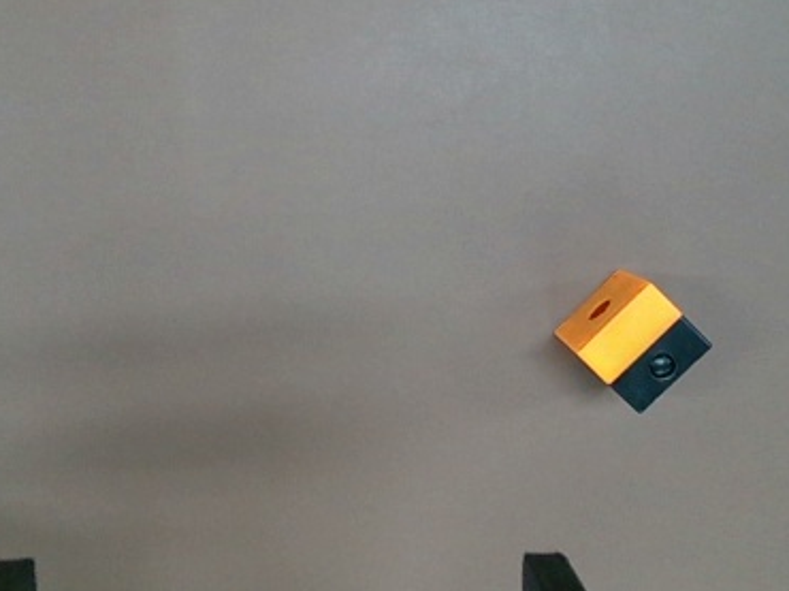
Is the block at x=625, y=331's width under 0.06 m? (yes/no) No.
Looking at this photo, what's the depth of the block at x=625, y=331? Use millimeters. Close to 576 mm.
